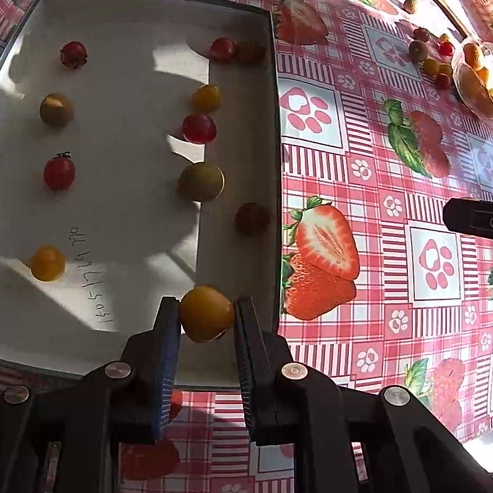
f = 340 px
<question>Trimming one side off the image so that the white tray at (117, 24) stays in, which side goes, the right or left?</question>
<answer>right</answer>
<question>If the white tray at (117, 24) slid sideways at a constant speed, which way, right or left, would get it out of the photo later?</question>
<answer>right</answer>
